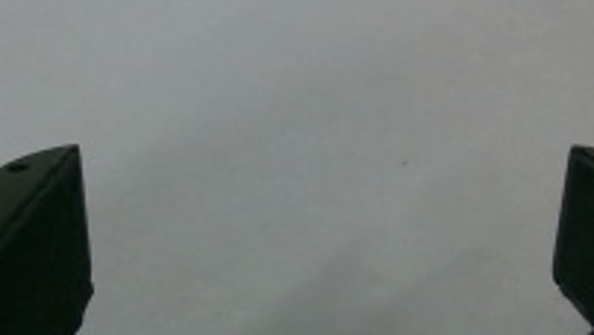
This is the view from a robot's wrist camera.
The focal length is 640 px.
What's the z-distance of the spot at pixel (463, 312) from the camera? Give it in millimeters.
136 millimeters, roughly.
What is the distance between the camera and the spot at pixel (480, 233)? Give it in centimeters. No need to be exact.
Estimated at 15 centimeters.
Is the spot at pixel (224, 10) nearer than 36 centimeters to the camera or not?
Yes
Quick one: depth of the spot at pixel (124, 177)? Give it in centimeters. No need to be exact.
Roughly 16 centimeters.
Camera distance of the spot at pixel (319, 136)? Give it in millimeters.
Looks like 161 millimeters.
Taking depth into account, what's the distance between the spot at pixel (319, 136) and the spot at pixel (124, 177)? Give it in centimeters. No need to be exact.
They're about 5 centimeters apart.
